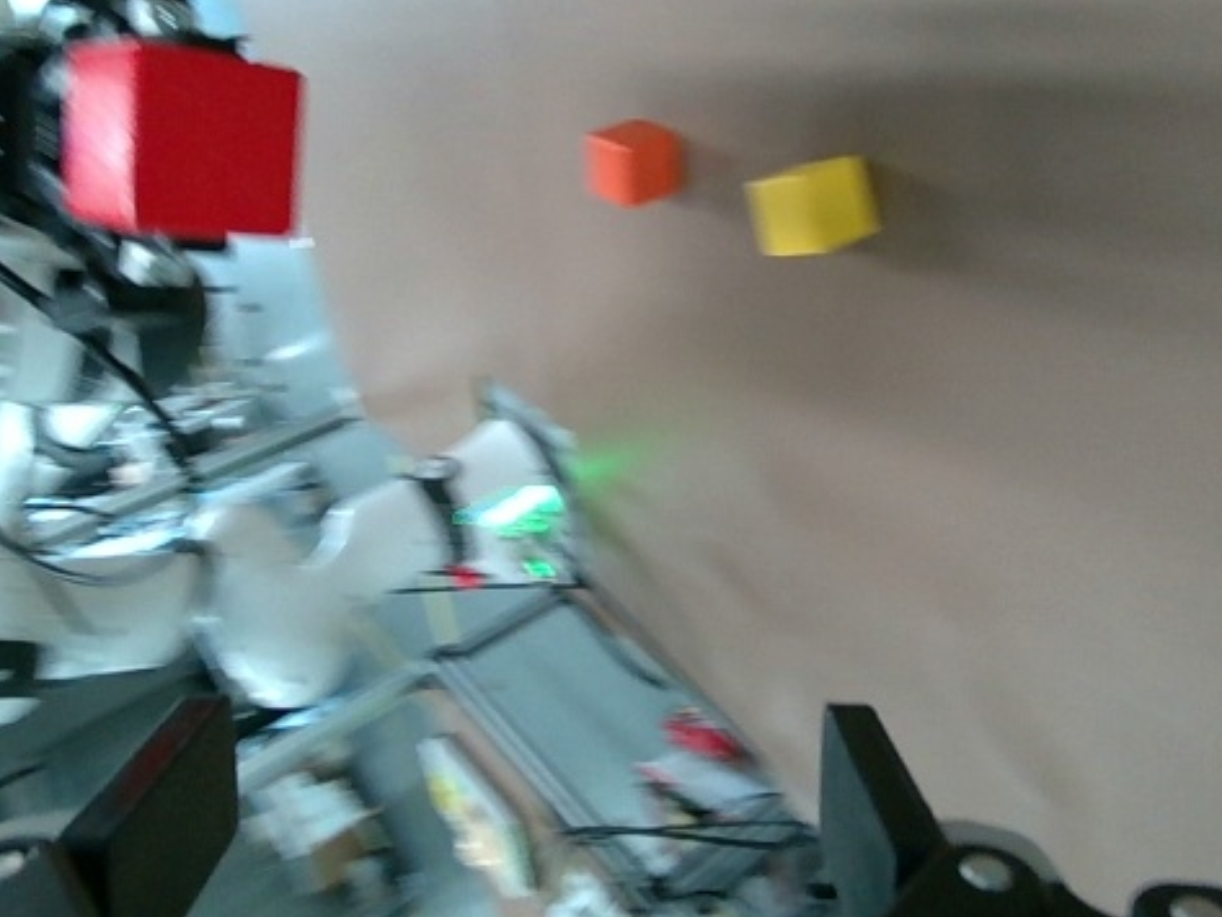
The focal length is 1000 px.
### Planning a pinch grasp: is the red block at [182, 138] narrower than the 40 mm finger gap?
no

